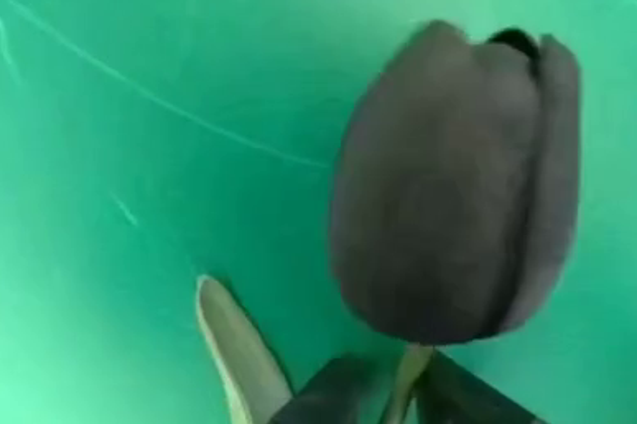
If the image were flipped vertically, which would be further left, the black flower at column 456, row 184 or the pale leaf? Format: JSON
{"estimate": "the pale leaf"}
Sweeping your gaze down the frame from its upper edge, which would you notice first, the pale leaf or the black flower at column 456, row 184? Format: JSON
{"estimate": "the black flower"}
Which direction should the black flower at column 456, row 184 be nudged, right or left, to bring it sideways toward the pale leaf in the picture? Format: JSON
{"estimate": "left"}
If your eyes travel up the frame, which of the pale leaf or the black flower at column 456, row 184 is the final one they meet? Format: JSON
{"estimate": "the black flower"}
